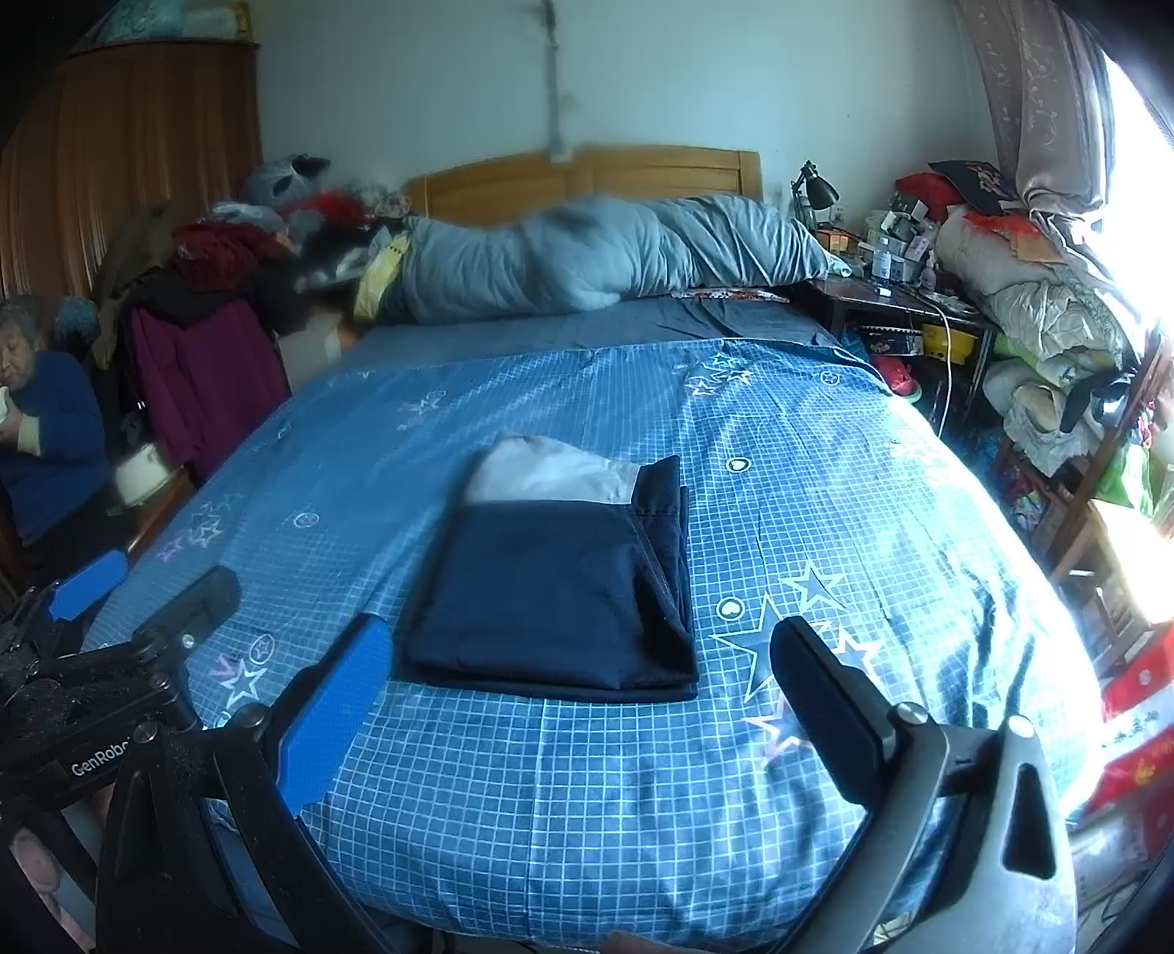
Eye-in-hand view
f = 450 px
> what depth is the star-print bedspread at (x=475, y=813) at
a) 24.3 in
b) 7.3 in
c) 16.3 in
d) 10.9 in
d)
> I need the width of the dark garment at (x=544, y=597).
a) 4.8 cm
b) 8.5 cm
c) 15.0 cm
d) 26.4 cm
d)
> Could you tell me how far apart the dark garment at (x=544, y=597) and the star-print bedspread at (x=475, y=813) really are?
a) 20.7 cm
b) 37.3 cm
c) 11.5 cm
a)
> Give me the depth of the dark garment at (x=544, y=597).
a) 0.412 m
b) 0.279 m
a)
